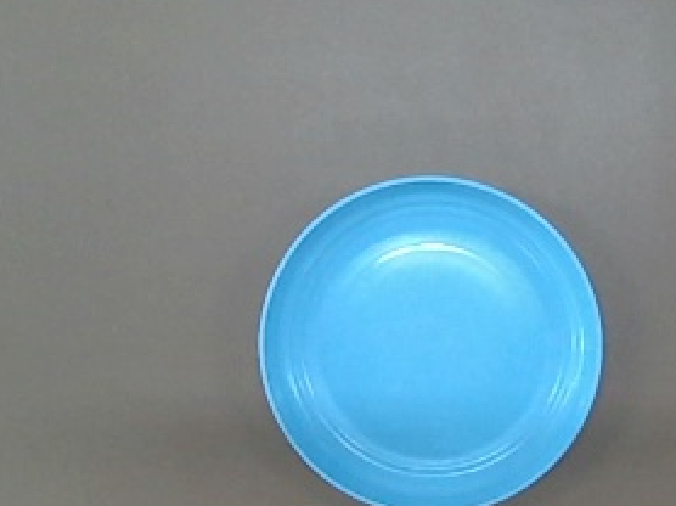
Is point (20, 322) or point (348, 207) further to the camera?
point (20, 322)

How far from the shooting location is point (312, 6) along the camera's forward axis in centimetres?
56.3

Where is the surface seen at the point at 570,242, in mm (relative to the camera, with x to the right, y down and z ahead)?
(138, -6, 549)

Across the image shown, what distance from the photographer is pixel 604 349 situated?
547 millimetres

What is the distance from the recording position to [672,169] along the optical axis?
0.539 m

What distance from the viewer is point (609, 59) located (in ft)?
1.779

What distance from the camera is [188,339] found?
22.82 inches

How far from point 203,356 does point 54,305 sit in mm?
95

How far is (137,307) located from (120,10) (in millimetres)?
174

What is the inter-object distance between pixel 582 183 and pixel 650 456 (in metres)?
0.169

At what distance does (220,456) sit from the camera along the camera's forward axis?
0.579 metres

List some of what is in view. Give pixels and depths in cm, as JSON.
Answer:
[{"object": "blue plate", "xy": [431, 346], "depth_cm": 55.5}]

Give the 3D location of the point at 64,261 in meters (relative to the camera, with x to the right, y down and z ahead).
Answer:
(-0.162, 0.006, 0.588)

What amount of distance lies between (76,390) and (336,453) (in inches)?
6.49

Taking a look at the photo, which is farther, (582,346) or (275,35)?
(275,35)

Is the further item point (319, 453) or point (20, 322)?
point (20, 322)

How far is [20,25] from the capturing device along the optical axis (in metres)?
0.586

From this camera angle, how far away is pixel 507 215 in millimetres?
541
